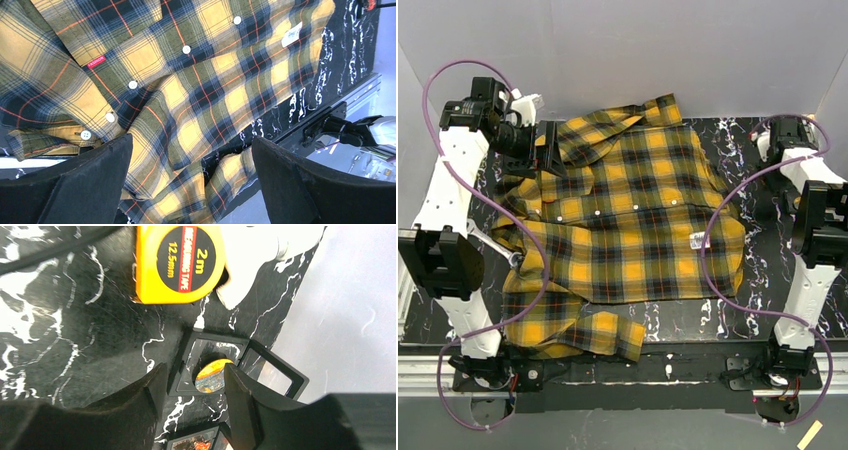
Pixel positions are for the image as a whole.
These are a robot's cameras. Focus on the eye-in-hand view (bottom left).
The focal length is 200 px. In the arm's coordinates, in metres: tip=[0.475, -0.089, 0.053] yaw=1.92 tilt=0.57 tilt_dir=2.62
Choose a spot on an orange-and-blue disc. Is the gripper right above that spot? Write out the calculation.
Orange-and-blue disc: at (210, 375)
Going straight down, the gripper lands at: (172, 344)
Error right in the image: about 0.033 m
Error up in the image: about -0.039 m
Image right, in the arm's axes = (cos(yaw), sin(yaw)) = (cos(1.92), sin(1.92)) = (-0.342, 0.940)
Image up, in the arm's axes = (-sin(yaw), cos(yaw)) = (-0.940, -0.342)
Move = error right * image right + error up * image up = 0.033 * (-0.342, 0.940) + (-0.039) * (-0.940, -0.342) = (0.025, 0.044) m
Goal = tip + move = (0.475, -0.089) + (0.025, 0.044) = (0.500, -0.045) m
Length of the move = sqrt(0.025^2 + 0.044^2) = 0.051 m
Lined up (within 0.02 m)? 0.051 >= 0.02, so no
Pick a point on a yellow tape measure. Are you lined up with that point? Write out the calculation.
Yellow tape measure: at (180, 263)
Going straight down, the gripper lands at: (172, 344)
Error right in the image: about 0.002 m
Error up in the image: about 0.069 m
Image right, in the arm's axes = (cos(yaw), sin(yaw)) = (cos(1.92), sin(1.92)) = (-0.342, 0.940)
Image up, in the arm's axes = (-sin(yaw), cos(yaw)) = (-0.940, -0.342)
Move = error right * image right + error up * image up = 0.002 * (-0.342, 0.940) + 0.069 * (-0.940, -0.342) = (-0.066, -0.022) m
Goal = tip + move = (0.475, -0.089) + (-0.066, -0.022) = (0.409, -0.111) m
Length of the move = sqrt((-0.066)^2 + (-0.022)^2) = 0.070 m
Lined up (within 0.02 m)? 0.070 >= 0.02, so no
